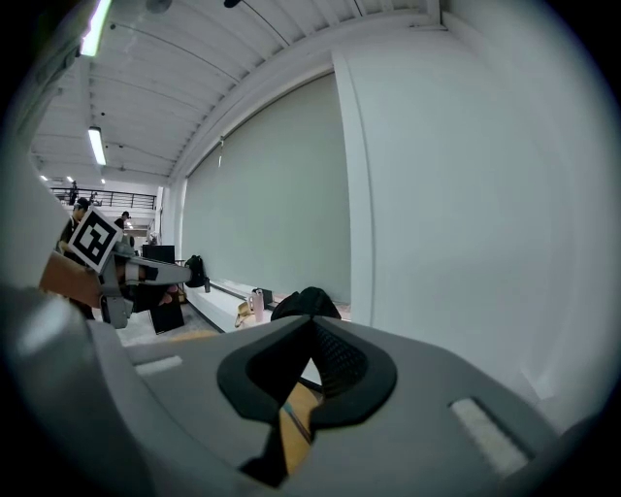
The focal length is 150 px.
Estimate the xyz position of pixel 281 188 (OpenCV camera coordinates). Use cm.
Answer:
(-24.4, -44.9, 108.0)

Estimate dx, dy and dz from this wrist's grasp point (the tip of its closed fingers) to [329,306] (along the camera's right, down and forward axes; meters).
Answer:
(0.100, 0.290, 0.698)

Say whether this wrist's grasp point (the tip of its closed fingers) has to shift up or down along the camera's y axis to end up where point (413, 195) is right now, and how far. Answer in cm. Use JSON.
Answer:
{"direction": "up", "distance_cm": 25.6}

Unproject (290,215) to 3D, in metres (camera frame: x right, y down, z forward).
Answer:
(-0.165, -0.231, 1.048)

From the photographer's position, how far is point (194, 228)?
208.1 cm

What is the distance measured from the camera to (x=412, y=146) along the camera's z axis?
478mm

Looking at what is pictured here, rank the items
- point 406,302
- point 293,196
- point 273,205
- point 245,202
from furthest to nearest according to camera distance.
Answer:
point 245,202 > point 273,205 > point 293,196 > point 406,302

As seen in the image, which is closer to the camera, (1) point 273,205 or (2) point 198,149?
(1) point 273,205

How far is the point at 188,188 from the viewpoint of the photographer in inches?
91.72

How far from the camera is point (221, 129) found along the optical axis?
1473 mm

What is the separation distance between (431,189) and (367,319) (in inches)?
23.97

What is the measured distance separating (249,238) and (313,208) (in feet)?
2.300

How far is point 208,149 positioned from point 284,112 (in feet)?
5.326

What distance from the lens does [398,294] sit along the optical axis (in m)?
0.539

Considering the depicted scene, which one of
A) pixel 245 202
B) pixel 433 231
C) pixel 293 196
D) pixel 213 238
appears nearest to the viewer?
pixel 433 231

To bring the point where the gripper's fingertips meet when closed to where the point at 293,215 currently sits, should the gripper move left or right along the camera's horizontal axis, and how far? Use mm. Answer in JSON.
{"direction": "left", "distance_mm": 135}

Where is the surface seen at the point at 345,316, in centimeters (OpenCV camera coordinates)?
(21.2, 45.8, 88.8)

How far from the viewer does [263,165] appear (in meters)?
1.182

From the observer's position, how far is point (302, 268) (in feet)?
3.325

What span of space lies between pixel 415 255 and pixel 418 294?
6.22 inches

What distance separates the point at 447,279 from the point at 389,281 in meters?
0.235

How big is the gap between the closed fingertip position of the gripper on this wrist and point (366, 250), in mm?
542

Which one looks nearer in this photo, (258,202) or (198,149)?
(258,202)

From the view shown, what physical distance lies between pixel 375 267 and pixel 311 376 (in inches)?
31.70

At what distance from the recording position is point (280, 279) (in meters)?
1.118

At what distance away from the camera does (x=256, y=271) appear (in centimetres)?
126.1

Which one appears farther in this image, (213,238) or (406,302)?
(213,238)
